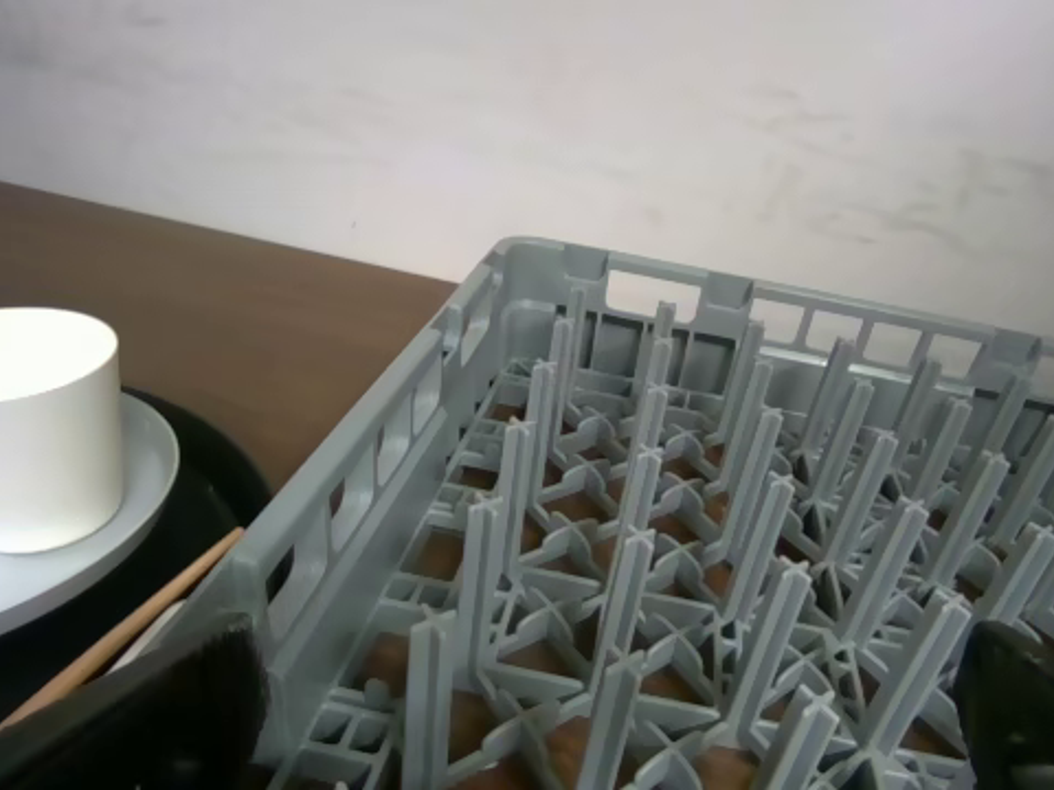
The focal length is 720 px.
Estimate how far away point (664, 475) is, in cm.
40.0
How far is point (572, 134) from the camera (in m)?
0.57
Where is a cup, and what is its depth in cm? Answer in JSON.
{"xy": [16, 448], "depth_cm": 25.7}
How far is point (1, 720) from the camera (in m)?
0.24
